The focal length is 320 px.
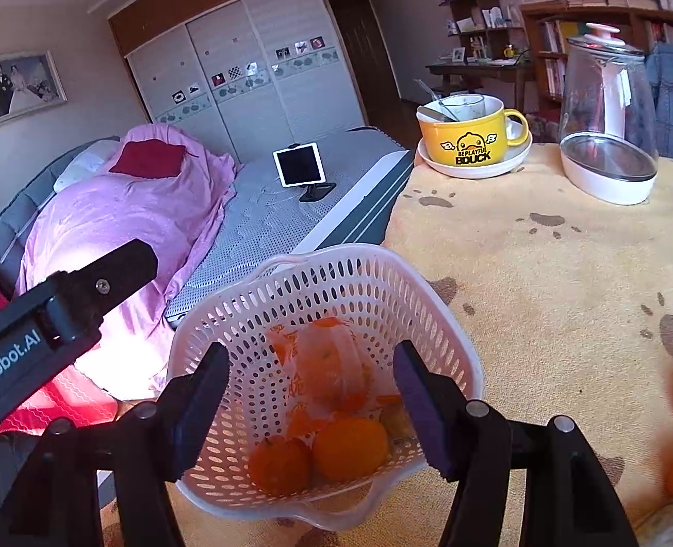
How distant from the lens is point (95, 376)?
1.033 metres

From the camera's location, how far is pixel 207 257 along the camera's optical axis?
1.190 metres

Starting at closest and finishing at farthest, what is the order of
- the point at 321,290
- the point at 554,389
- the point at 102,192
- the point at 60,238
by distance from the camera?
the point at 554,389, the point at 321,290, the point at 60,238, the point at 102,192

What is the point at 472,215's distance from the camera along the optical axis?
1.079 ft

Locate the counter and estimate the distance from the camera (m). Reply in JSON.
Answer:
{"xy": [572, 275], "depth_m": 0.221}

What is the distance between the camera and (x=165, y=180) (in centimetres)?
135.4

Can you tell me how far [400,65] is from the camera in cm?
406.0

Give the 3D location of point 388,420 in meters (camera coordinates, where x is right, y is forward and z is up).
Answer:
(0.032, 0.176, -0.089)

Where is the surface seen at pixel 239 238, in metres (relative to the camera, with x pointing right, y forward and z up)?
(-0.390, 1.236, 0.142)

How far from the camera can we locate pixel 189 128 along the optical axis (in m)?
3.102

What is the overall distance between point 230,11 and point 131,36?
1235 millimetres

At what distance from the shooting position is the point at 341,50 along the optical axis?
2.814 m

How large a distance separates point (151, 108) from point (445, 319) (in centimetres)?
400.0

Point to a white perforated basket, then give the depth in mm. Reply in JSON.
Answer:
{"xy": [355, 296], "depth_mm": 242}

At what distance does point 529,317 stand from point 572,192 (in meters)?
0.214

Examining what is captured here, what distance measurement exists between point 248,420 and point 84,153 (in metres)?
2.264

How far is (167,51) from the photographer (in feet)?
8.327

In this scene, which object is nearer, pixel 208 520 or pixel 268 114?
pixel 208 520

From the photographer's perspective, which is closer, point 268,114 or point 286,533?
point 286,533

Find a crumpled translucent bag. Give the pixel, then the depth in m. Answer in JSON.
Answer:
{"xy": [329, 363], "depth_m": 0.184}
